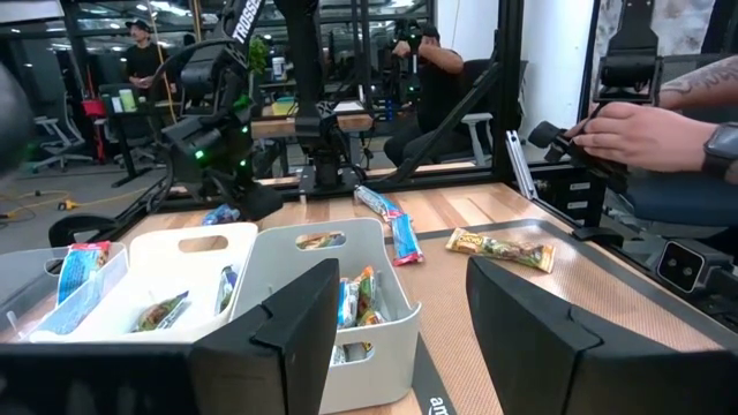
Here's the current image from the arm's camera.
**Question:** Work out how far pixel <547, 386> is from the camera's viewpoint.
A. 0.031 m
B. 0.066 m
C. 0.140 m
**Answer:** B

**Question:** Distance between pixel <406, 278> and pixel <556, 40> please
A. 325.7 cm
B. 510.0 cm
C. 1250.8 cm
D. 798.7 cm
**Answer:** A

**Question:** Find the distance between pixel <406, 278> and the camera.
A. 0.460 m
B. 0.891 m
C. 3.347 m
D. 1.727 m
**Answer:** A

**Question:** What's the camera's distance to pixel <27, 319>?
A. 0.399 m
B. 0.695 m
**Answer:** A

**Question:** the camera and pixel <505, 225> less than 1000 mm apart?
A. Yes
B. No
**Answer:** A

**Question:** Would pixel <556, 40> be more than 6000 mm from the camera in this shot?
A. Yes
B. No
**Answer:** B

